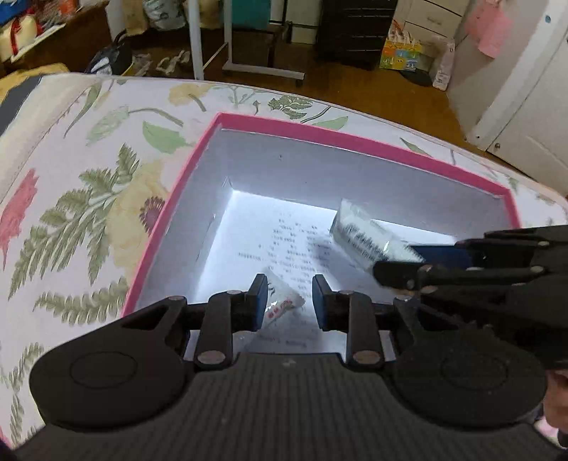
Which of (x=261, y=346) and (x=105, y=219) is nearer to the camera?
(x=261, y=346)

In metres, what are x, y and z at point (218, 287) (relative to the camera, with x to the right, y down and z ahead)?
(-0.065, 0.064, 0.240)

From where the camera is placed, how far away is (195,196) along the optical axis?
194mm

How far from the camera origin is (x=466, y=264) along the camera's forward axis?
5.99 inches

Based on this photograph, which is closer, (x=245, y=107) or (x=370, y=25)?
(x=245, y=107)

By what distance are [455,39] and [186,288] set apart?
6.072 ft

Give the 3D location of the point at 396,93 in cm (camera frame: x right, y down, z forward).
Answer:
(57.7, -66.9, 120.1)

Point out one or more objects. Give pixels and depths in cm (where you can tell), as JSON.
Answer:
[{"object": "white snack bar", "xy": [280, 305]}, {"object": "table stand", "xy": [227, 43], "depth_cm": 95.1}, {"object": "pink box", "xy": [170, 209], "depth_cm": 16.0}]

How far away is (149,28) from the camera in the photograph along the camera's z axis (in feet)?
3.50

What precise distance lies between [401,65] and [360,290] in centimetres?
157.2

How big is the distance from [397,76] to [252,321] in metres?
1.65

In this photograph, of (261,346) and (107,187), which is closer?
(261,346)

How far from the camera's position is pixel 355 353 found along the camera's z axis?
0.204 ft

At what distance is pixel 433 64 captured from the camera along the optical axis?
1266 millimetres

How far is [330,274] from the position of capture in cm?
25.6

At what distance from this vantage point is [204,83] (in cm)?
39.0

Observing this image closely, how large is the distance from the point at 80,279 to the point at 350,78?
138.4 cm

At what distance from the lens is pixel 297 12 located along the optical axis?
1161 millimetres
